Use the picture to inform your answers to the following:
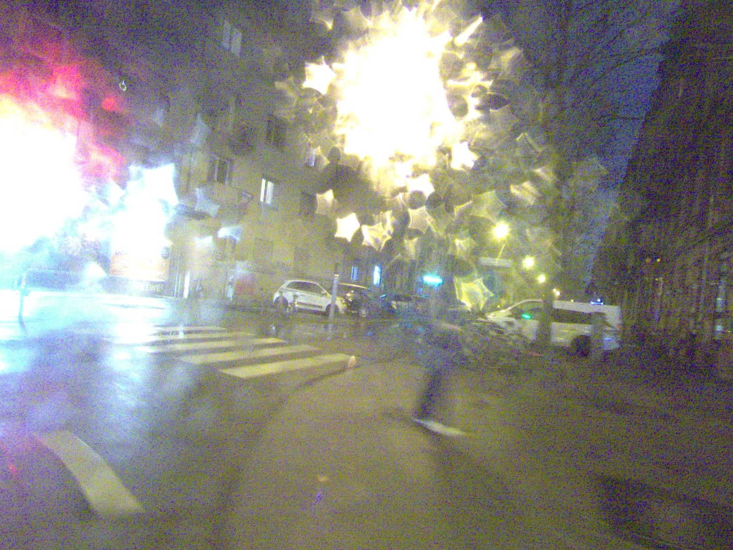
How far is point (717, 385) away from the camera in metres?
10.9

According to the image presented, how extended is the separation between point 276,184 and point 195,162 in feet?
20.8

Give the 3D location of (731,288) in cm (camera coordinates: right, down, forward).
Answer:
(1045, 37, 1320)

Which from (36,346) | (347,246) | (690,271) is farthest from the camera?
(347,246)

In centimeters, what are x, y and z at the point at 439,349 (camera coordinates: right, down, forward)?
(80, 79, 500)

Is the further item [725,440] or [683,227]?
[683,227]

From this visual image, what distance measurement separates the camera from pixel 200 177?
20.8 m

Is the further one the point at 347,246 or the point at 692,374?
the point at 347,246

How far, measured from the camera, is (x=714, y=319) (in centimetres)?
1514

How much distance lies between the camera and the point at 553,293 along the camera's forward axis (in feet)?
48.1

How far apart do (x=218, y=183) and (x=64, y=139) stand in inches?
250

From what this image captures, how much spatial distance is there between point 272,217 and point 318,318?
28.9 feet

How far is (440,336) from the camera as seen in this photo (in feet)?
16.3

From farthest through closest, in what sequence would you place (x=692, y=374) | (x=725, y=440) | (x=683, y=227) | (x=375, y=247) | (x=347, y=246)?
(x=375, y=247) > (x=347, y=246) > (x=683, y=227) > (x=692, y=374) > (x=725, y=440)

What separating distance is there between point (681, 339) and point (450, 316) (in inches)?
690

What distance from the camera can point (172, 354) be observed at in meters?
20.0

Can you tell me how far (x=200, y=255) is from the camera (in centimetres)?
2119

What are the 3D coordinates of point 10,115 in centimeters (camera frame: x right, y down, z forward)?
(-1094, -470, 1376)

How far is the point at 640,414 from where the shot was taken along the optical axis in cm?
693

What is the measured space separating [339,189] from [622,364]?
21.9 m

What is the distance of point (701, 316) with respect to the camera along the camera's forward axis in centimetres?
1561

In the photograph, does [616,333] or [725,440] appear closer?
[725,440]

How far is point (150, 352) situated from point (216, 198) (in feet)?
23.3
